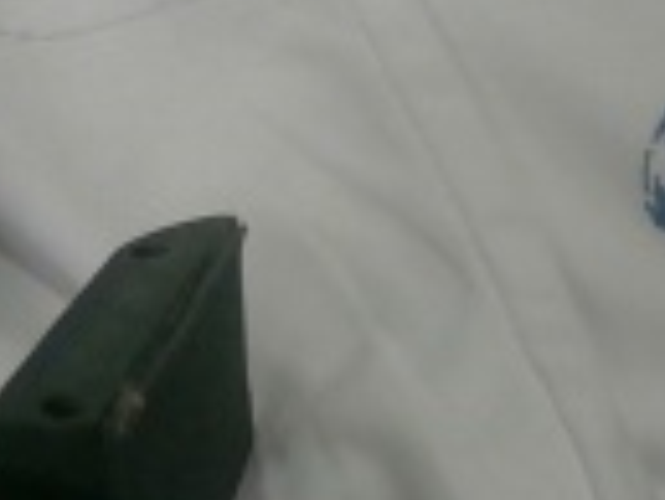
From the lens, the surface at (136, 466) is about 6.8 centimetres away.
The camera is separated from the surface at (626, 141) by 10.6 centimetres.
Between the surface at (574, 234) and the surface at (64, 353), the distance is 4.8 centimetres.
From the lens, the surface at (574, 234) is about 10.1 centimetres away.
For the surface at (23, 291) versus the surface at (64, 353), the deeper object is the surface at (23, 291).
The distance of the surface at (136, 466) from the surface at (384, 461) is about 3.1 centimetres.
